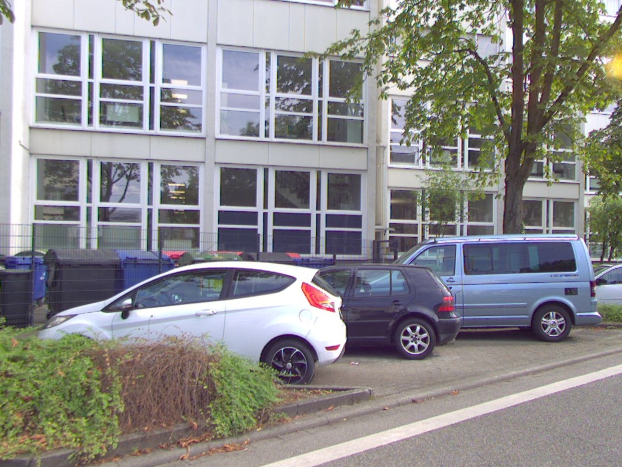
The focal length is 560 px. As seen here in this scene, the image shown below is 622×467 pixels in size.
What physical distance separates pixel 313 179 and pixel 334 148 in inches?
48.2

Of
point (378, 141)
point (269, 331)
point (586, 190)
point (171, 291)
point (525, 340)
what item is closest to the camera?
point (269, 331)

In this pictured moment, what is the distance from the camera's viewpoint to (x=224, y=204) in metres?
22.5

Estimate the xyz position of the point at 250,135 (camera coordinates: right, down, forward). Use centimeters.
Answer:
(-197, -308, 1836)

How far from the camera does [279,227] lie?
1853 cm

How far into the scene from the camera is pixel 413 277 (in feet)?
28.4

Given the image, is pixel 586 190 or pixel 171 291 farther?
pixel 586 190

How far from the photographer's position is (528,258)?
1065 centimetres

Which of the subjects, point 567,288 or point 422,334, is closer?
point 422,334

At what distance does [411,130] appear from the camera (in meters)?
17.1

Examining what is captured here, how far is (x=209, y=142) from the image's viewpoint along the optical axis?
17.9 metres

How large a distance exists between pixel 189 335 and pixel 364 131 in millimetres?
13863

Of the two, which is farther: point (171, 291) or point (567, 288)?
point (567, 288)

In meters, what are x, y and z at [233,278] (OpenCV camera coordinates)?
(-0.91, 0.52, 6.63)

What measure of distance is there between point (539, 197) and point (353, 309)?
21.4m

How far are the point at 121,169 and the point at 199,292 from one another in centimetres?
1533

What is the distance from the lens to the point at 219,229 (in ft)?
59.2

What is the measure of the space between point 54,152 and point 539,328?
14230 millimetres

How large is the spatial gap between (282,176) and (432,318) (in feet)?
49.4

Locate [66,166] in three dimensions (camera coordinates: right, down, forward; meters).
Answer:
(-8.63, -2.28, 19.80)

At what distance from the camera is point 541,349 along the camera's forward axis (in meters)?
9.12

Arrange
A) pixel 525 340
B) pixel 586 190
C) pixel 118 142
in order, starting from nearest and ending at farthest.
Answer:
pixel 525 340, pixel 118 142, pixel 586 190

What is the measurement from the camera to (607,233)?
29.1 m
